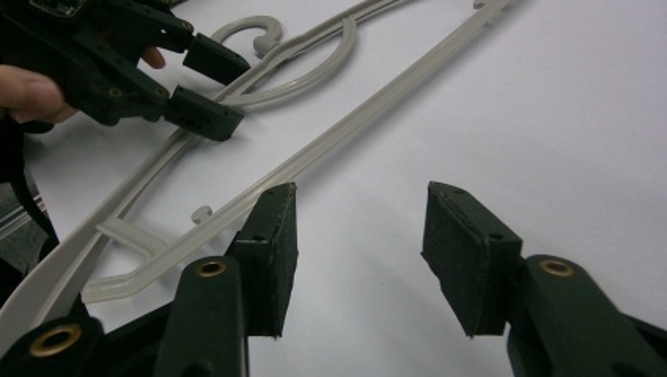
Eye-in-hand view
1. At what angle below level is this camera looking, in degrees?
53°
